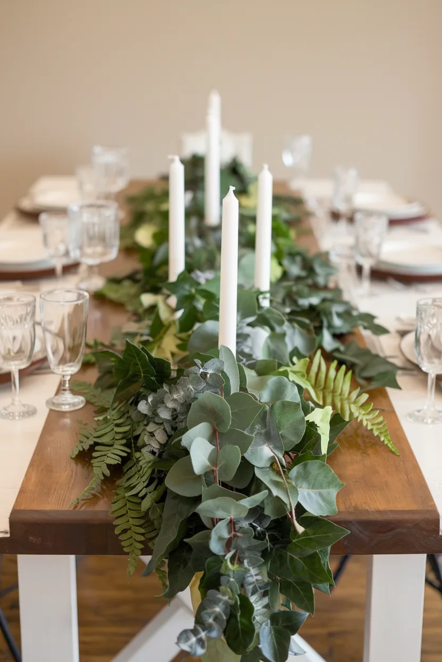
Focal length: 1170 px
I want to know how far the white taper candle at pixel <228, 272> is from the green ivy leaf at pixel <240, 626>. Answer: 1.5 ft
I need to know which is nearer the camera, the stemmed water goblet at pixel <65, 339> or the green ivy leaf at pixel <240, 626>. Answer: the green ivy leaf
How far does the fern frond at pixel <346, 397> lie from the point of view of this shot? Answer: 5.2 ft
